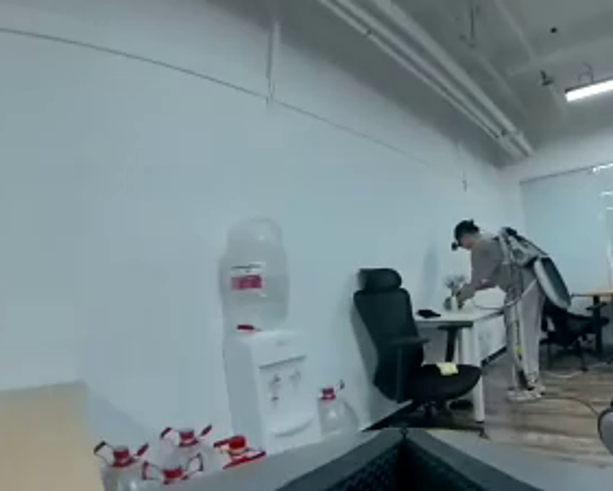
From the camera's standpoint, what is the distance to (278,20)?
6.338 feet

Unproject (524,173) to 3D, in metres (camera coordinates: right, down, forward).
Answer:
(2.912, -1.059, 3.807)

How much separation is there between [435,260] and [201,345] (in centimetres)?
201.0

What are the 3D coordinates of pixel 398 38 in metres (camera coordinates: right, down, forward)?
(0.549, -1.424, 1.995)

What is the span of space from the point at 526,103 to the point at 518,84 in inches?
23.08

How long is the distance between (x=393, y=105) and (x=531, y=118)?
2.64 meters

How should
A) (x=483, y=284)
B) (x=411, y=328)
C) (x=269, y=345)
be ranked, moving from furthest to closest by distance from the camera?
(x=483, y=284) → (x=411, y=328) → (x=269, y=345)

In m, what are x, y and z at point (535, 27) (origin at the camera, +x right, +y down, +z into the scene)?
(2.278, -2.453, 2.639)

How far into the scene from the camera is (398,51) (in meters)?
2.13

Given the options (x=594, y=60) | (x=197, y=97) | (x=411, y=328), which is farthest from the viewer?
(x=594, y=60)

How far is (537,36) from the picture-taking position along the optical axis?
9.013ft

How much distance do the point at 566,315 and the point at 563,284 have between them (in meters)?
0.65

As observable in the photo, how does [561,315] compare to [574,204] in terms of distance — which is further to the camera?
[574,204]

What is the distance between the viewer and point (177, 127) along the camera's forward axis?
4.886 feet

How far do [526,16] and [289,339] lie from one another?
3743mm

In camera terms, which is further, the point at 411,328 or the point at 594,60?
the point at 594,60

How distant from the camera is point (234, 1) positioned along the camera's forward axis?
5.702ft

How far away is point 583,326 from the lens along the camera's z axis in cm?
233.2

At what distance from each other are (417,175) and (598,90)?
2109 millimetres

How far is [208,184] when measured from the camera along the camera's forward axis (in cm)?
154.7

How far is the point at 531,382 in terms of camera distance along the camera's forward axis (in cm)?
191.5

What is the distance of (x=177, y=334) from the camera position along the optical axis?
1.36 metres

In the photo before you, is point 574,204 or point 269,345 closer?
point 269,345
